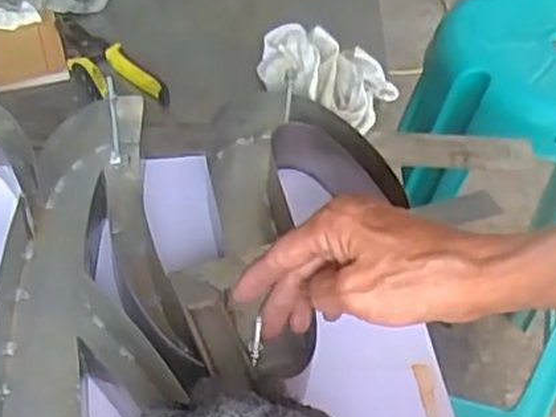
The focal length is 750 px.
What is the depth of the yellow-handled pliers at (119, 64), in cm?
74.5
